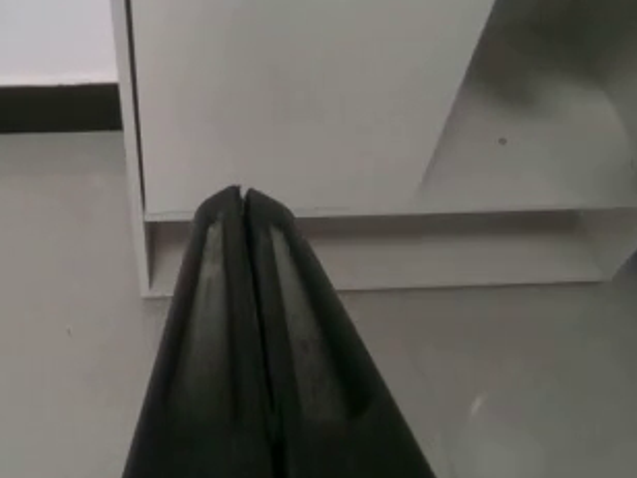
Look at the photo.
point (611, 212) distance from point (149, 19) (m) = 0.426
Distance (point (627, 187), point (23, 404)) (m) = 0.479
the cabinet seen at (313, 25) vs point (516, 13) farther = point (516, 13)
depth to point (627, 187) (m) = 0.543
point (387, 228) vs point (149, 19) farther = point (387, 228)
